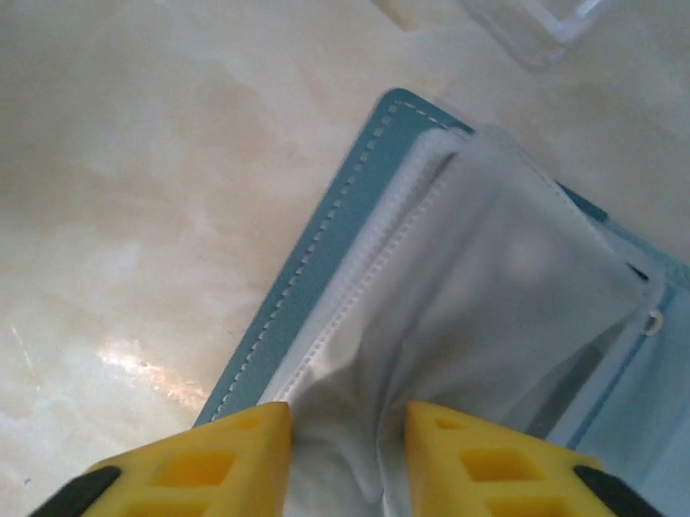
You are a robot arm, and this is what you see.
What left/right and up/down correction puts the card holder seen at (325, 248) dead ahead of the jaws? (in cm) Leave out the unit. Positive means right and down. (-0.5, -3.2)
how much further does the gripper need to advance to be level with the card holder
(in cm) Leave out the unit. 2.4
